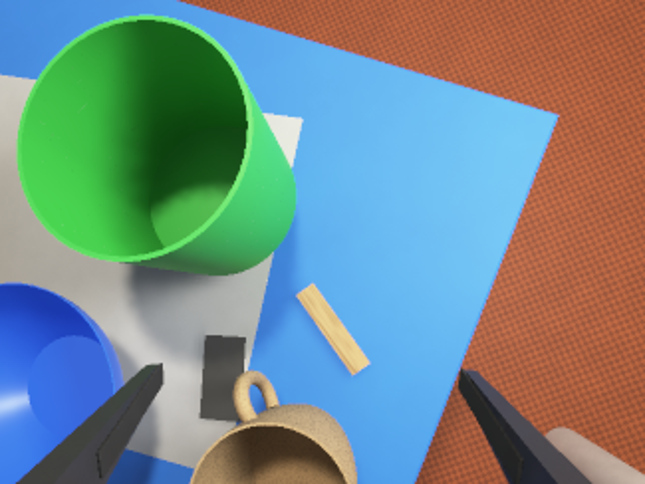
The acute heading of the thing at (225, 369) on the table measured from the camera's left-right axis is 87 deg.
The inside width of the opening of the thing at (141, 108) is 5 inches.
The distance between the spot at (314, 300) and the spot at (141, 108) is 8 inches.
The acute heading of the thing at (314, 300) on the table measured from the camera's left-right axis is 54 deg.
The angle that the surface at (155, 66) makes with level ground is 89 deg.
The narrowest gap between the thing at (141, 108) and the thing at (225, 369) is 2 inches.
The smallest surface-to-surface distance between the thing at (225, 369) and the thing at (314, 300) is 2 inches.
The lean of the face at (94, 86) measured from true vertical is 1 deg.
